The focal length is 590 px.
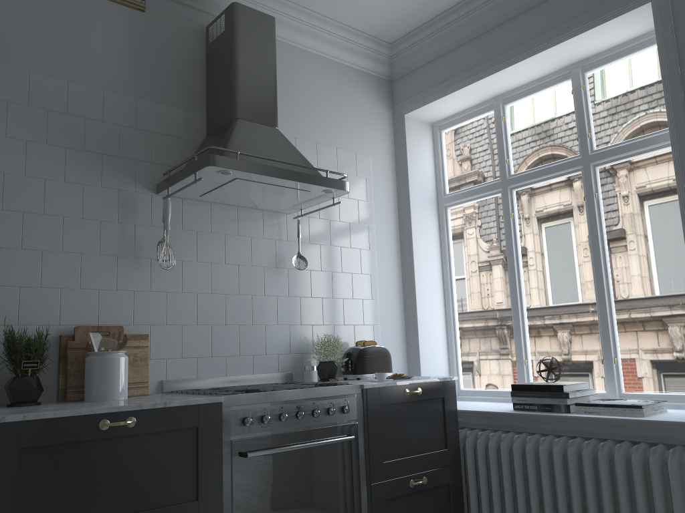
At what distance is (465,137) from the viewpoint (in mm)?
4263

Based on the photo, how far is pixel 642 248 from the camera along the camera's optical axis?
10.7 feet

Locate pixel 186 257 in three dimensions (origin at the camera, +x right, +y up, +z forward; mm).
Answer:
(-817, -5, 3103)

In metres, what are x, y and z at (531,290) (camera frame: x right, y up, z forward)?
(1.20, -0.21, 3.77)

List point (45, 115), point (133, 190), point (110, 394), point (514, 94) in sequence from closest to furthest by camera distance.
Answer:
point (110, 394)
point (45, 115)
point (133, 190)
point (514, 94)

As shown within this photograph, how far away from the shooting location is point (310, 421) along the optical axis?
2717mm

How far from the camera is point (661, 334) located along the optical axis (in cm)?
315

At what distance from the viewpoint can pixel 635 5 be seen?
3037 millimetres

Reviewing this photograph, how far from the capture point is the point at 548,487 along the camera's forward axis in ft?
9.68

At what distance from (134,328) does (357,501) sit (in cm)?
135

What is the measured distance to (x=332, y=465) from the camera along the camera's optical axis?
2749 mm

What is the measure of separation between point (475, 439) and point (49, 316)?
231 centimetres

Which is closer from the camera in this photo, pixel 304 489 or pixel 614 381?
pixel 304 489

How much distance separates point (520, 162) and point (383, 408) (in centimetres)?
191

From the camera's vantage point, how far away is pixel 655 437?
106 inches

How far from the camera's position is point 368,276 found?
3920mm

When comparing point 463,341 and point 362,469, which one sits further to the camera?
point 463,341

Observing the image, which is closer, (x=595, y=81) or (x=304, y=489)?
(x=304, y=489)

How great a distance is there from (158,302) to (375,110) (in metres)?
2.12

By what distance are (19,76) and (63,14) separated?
416 millimetres

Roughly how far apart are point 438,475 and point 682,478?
1.16 m

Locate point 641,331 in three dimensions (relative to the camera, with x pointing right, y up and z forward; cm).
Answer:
(163, -41, 323)

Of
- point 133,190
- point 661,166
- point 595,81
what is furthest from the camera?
point 595,81
